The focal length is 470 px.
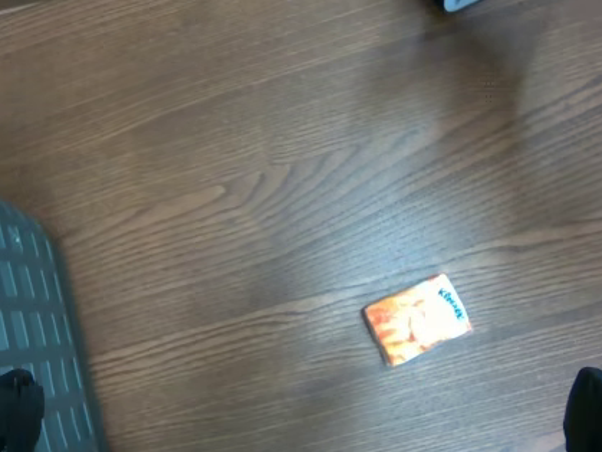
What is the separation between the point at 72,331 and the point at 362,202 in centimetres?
28.1

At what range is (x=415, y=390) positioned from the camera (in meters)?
0.40

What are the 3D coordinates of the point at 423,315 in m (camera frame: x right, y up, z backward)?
(0.098, -0.072, -0.377)

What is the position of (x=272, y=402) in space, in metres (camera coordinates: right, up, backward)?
(-0.025, -0.153, -0.402)

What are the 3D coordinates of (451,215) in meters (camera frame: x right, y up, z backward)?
(0.134, 0.010, -0.420)

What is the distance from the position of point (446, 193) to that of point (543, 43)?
0.17 m

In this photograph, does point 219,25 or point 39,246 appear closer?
point 39,246

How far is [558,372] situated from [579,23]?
319 mm

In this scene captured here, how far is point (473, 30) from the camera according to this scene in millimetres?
450

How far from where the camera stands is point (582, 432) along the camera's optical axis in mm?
83

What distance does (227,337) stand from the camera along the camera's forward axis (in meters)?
0.41

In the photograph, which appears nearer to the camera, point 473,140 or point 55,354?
point 55,354

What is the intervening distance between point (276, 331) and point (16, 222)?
230 mm

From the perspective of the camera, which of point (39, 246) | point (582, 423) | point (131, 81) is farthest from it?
point (131, 81)

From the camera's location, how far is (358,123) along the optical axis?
0.44 m

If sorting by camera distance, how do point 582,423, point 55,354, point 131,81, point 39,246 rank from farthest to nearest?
1. point 131,81
2. point 39,246
3. point 55,354
4. point 582,423

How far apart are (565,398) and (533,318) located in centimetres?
6.8

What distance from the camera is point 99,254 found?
436 mm

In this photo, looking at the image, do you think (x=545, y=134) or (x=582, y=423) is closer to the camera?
(x=582, y=423)

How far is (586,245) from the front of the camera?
0.41 m

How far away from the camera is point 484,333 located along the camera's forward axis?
400 millimetres

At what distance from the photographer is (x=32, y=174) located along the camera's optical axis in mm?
455

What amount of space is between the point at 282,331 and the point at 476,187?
8.49 inches
